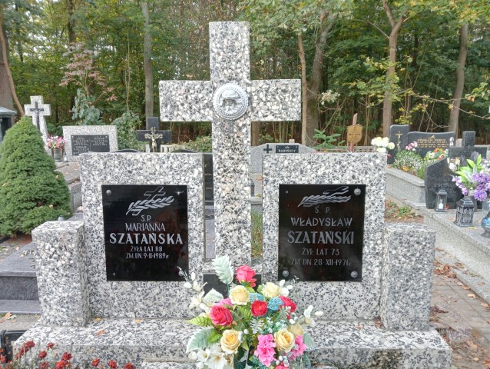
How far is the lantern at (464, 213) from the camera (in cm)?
406.7
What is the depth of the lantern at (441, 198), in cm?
467.3
